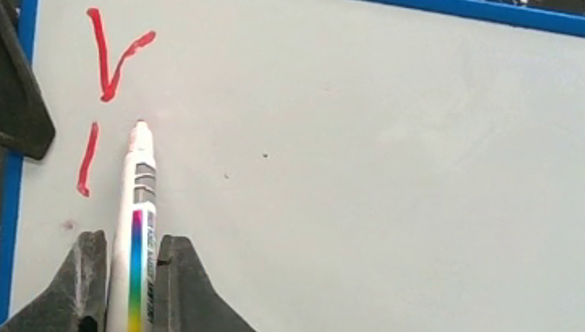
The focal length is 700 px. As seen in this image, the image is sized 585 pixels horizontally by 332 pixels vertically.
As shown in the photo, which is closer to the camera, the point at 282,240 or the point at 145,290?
the point at 145,290

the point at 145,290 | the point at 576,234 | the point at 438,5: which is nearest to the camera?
the point at 145,290

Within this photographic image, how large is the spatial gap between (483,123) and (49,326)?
0.576 feet

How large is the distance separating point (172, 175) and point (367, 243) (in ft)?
0.228

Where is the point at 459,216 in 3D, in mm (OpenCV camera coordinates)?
(53, 17, 243)

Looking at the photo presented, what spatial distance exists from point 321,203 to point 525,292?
0.075m

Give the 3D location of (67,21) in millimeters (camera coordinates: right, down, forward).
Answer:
(-73, -47, 220)

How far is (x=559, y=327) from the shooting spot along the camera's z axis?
254 mm

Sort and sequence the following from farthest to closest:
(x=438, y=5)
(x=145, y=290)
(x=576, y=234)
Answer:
(x=576, y=234), (x=438, y=5), (x=145, y=290)

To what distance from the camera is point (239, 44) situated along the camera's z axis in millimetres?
225

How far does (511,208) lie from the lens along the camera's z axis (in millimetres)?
242

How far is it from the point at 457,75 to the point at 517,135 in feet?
0.089

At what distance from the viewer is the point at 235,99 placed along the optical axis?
0.754 ft

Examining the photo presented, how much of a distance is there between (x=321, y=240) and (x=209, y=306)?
0.147 metres

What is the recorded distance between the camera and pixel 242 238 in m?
0.243

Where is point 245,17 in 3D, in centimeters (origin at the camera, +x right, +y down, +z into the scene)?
(-1.5, -4.7, 22.3)

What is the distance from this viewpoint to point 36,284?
242 millimetres

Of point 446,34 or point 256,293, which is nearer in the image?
point 446,34

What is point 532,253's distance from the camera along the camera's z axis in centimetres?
24.7

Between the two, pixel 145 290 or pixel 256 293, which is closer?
pixel 145 290

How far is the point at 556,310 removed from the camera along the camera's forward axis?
25.2cm

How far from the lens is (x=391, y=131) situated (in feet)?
0.770

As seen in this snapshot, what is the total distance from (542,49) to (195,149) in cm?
11.1
